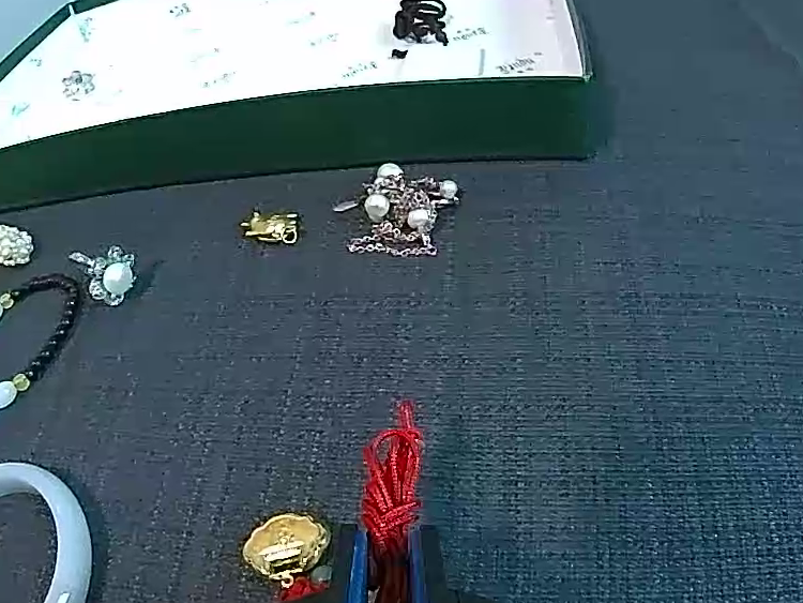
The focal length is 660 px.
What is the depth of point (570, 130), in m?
0.21
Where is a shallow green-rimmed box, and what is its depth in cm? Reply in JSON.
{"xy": [498, 110], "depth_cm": 21.1}
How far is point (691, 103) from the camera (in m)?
0.24
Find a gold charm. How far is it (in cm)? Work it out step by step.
Pixel: (284, 545)
Edge pixels: (259, 573), (314, 518)
Size in the image = √((314 - 259)² + (573 - 518)²) = 78 px
Actual size ≈ 1.9 cm
Distance = focal length · actual size / size in the image = 660 · 1.9 / 78 = 16.1 cm
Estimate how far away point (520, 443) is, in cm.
16.3
